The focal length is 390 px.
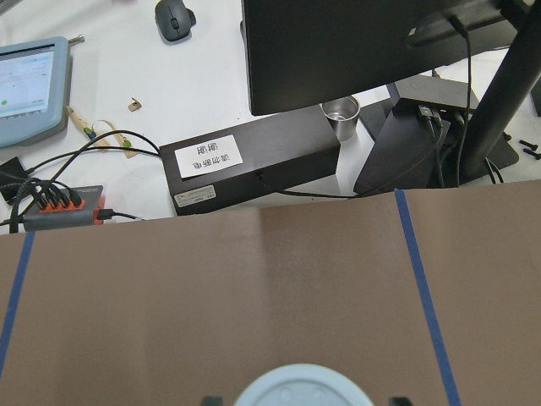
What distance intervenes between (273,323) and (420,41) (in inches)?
13.12

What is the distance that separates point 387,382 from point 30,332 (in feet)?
1.086

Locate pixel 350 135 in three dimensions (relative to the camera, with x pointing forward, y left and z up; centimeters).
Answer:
(59.3, -12.0, 10.0)

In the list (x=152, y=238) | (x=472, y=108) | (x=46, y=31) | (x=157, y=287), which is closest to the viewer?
(x=157, y=287)

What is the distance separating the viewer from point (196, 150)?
20.24 inches

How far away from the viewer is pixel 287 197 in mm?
552

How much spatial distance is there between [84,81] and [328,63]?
0.478m

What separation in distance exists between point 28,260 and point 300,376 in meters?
0.342

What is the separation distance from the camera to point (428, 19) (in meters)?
0.397

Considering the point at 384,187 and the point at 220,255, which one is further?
the point at 384,187

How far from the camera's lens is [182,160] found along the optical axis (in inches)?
19.90

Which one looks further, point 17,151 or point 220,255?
point 17,151

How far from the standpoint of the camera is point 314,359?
0.348 meters

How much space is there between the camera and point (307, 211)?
0.422m

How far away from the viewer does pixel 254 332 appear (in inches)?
14.24

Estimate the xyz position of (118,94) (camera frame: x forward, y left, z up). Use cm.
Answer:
(66.3, 25.9, 18.2)

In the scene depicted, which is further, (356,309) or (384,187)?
(384,187)

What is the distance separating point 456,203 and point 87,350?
1.300 ft

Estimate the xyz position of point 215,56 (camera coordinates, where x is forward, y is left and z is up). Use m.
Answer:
(0.703, 0.101, 0.262)

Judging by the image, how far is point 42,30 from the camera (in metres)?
0.754

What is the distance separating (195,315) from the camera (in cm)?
37.2

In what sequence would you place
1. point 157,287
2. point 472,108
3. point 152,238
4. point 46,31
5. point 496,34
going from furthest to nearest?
1. point 46,31
2. point 472,108
3. point 496,34
4. point 152,238
5. point 157,287
